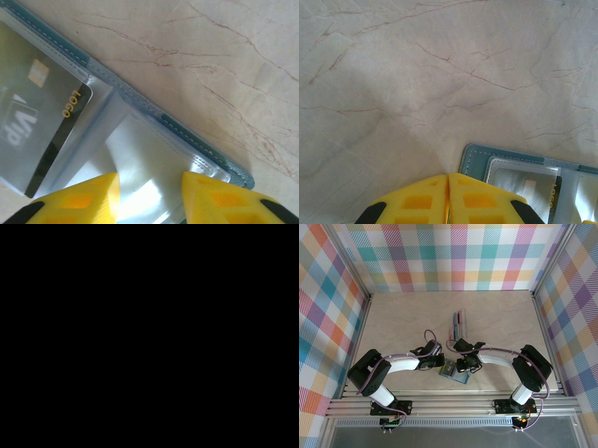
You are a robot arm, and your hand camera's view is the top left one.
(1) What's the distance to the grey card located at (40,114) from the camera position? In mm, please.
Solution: About 92 millimetres
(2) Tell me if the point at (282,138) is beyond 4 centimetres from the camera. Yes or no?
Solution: Yes
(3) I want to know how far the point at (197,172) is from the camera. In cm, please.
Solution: About 8.9 centimetres
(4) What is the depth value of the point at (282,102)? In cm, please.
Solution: About 7.7 centimetres
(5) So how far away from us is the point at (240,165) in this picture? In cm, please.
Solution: About 9.1 centimetres
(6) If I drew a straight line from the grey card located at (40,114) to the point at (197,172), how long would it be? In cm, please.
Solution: About 8.3 centimetres
